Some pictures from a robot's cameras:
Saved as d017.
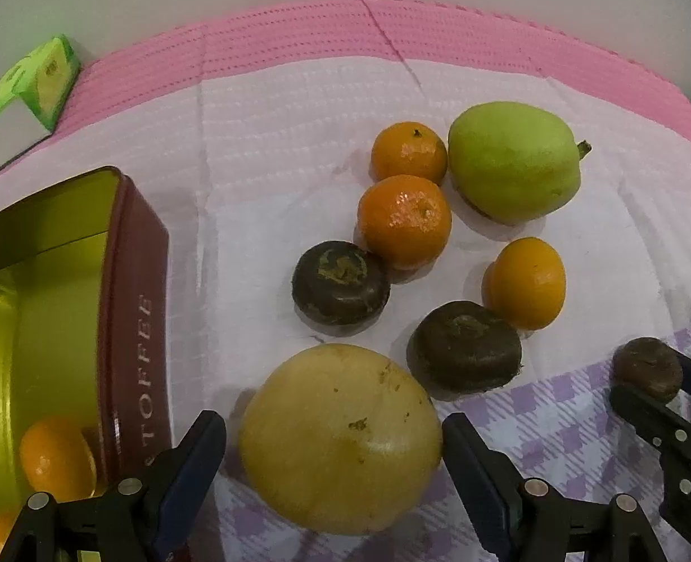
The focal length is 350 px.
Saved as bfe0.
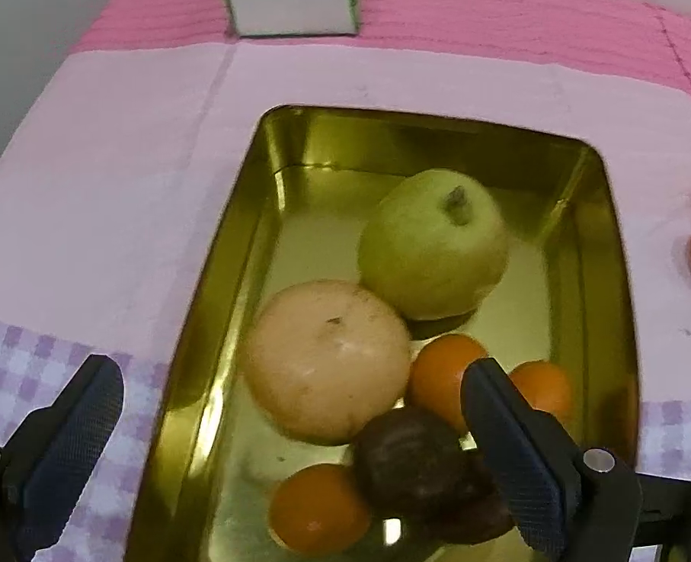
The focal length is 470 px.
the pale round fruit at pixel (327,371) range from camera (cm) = 16
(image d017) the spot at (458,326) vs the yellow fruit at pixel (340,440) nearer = yellow fruit at pixel (340,440)
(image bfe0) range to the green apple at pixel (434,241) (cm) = 17
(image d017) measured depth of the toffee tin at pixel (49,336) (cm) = 13
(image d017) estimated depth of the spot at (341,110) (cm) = 20
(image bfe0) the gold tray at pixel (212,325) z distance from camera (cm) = 19
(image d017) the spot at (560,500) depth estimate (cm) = 6
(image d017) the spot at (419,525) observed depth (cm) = 11
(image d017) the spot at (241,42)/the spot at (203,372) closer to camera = spot at (203,372)
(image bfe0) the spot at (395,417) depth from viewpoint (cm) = 16
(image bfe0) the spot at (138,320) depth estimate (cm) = 22
